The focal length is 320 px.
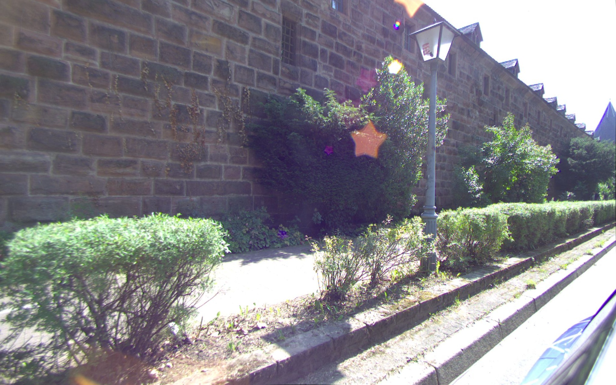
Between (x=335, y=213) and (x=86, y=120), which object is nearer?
(x=86, y=120)

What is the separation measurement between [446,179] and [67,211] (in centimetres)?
1500

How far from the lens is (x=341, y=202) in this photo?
27.1ft

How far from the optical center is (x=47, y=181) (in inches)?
220

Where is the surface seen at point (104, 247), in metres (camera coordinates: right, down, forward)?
(-3.22, 0.91, 5.14)

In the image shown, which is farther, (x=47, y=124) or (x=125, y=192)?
(x=125, y=192)

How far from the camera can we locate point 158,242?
5.51m

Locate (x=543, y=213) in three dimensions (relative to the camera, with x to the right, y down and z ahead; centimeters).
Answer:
(496, 50, 658)

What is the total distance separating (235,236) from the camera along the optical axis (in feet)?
21.0

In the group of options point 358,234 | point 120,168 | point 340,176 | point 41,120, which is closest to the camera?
point 41,120

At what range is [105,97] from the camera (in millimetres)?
6089

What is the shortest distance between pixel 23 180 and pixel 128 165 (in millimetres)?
1602

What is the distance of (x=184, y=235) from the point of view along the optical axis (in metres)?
5.94

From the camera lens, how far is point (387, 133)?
29.7 ft

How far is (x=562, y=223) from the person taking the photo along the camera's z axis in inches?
300

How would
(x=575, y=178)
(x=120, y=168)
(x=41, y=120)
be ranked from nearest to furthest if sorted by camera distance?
(x=41, y=120), (x=120, y=168), (x=575, y=178)

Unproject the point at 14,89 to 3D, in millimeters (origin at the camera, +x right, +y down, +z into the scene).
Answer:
(-4720, -1552, 5200)

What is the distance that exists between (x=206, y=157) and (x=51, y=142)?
9.29 ft

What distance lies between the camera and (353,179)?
8.37 meters

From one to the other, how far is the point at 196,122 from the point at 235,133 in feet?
3.29

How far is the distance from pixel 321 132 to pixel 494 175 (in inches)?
403

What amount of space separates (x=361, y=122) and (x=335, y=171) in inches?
54.0

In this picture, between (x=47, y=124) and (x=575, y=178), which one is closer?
(x=47, y=124)
